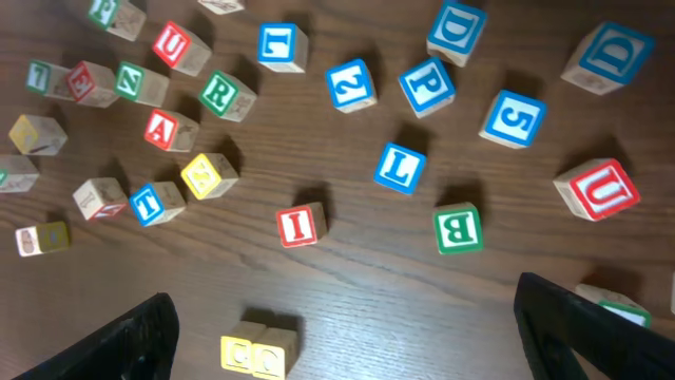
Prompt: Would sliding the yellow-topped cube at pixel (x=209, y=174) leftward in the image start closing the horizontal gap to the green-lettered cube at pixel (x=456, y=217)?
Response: no

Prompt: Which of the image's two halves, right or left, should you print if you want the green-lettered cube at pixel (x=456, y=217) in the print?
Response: right

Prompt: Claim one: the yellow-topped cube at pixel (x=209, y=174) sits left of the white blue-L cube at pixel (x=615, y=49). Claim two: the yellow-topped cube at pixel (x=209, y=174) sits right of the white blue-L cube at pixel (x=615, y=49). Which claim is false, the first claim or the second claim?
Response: the second claim

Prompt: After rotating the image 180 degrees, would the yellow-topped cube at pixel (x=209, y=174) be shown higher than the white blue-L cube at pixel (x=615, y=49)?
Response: yes

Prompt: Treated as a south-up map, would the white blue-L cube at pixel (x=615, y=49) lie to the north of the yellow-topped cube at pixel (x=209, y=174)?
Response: no

